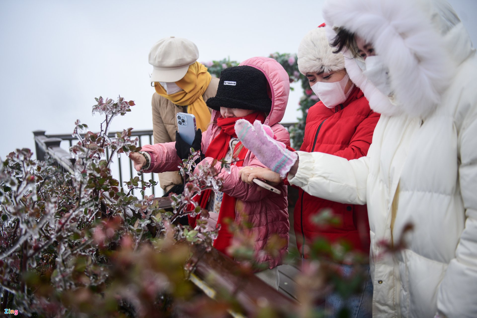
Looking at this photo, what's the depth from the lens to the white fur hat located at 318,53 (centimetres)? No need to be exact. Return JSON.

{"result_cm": 147}

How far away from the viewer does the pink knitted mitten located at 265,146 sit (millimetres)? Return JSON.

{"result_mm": 1296}

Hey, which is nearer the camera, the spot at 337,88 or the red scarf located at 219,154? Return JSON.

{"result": "spot at 337,88"}

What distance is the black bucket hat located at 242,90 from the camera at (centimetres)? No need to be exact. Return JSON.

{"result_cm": 163}

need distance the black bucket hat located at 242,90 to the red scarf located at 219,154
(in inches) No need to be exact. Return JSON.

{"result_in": 12}

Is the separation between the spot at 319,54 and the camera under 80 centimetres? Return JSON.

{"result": false}

